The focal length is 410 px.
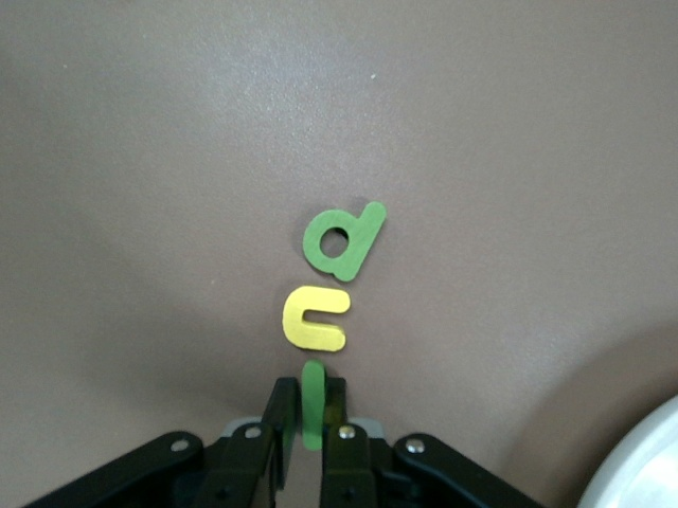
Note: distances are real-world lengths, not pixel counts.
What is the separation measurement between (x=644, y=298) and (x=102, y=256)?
0.215 meters

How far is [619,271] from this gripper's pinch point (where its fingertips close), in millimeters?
134

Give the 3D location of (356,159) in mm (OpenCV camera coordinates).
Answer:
(6, -38, 161)

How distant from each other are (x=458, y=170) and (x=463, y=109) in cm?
2.5

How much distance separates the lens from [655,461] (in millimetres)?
154

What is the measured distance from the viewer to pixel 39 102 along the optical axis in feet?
0.510

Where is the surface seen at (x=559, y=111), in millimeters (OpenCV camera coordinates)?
(88, -58, 165)

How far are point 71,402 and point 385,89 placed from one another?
17.2 cm

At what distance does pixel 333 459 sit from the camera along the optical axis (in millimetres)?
107

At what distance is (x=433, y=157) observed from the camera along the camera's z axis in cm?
16.2

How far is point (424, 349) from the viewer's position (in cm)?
16.1

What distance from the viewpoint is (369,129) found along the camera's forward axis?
16.1 centimetres

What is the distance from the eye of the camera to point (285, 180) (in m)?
0.159

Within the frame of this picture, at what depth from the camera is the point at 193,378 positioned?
157 millimetres

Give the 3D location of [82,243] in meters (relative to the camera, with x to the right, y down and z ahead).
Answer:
(-0.100, -0.005, 0.156)

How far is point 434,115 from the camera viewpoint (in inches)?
6.39

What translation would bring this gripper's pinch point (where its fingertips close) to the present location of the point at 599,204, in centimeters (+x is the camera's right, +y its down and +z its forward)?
(11.5, -8.0, 0.1)

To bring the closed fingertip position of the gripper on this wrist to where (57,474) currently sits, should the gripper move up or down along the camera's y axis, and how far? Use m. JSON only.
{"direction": "down", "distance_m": 0.024}

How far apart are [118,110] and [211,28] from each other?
1.90 inches

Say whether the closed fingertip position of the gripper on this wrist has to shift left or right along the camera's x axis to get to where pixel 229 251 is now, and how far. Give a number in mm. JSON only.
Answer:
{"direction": "left", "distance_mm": 33}

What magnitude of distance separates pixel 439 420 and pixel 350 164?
4.20 inches

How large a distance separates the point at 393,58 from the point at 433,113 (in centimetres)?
2.7
